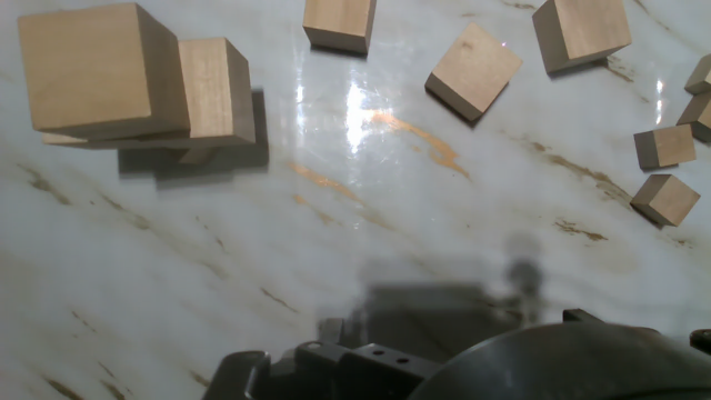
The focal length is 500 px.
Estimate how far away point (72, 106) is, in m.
0.251
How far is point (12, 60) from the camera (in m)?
0.422
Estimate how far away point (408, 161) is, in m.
0.425
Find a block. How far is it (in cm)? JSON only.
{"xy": [100, 50], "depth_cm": 25.0}
